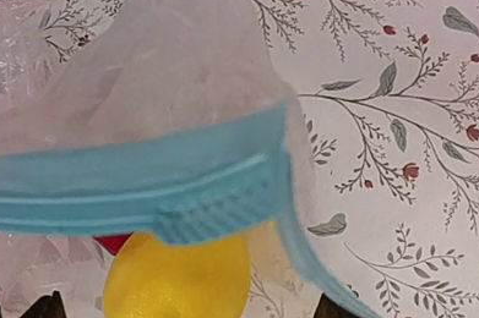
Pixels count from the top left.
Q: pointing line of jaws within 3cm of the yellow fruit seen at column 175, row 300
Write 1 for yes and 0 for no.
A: 0
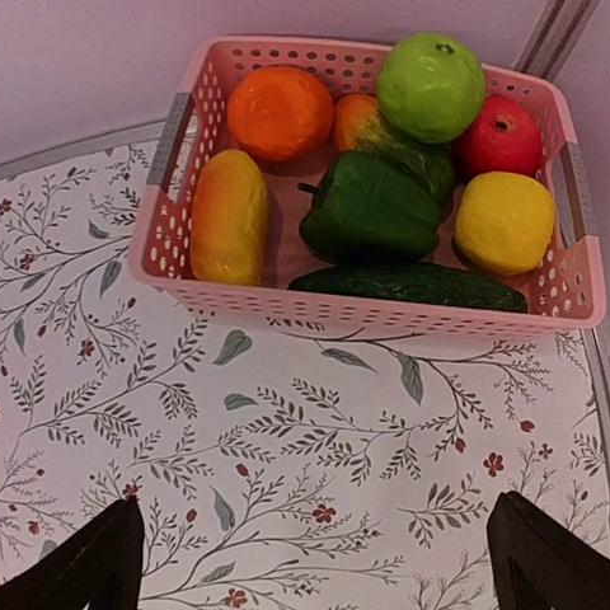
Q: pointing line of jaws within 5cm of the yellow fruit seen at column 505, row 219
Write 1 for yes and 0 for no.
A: 0
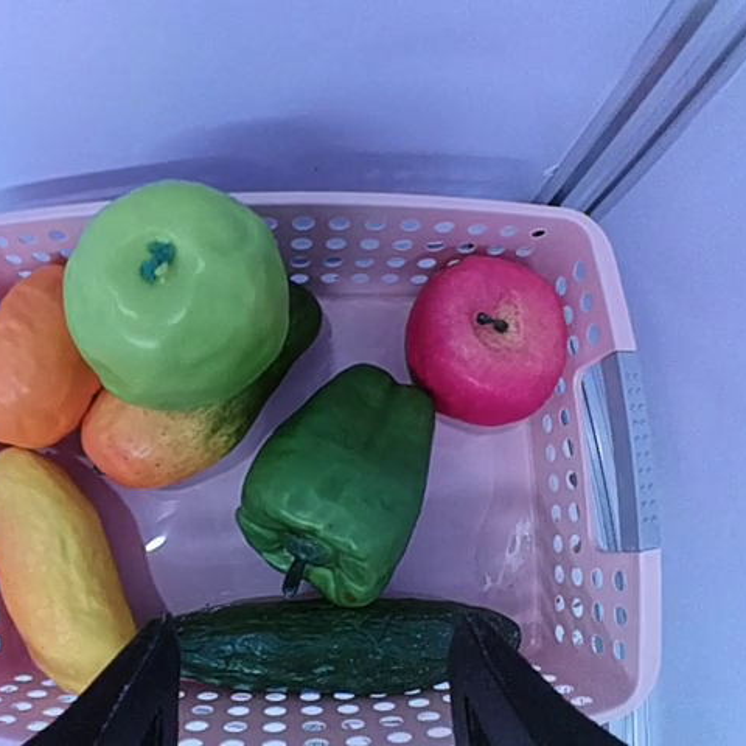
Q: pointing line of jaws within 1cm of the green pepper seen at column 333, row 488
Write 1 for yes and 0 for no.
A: 0
